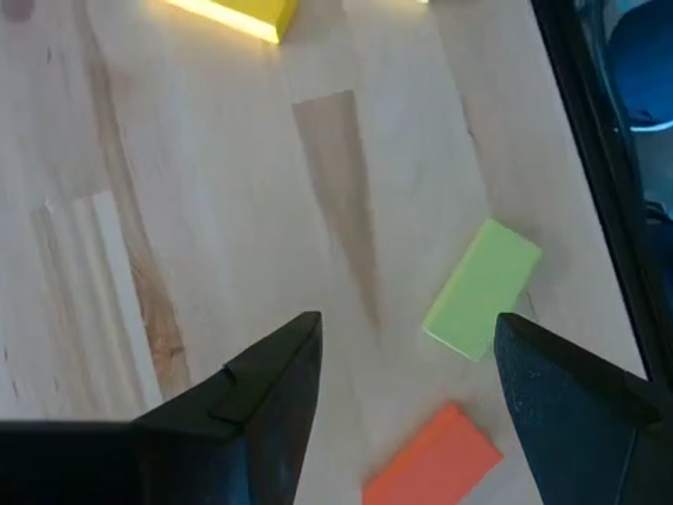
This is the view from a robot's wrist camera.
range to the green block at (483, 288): 206 mm.
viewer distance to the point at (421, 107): 228 mm.
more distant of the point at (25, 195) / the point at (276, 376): The point at (25, 195).
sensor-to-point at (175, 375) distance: 221 mm.
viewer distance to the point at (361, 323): 222 mm.
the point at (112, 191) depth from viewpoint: 231 mm.
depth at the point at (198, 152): 231 mm.
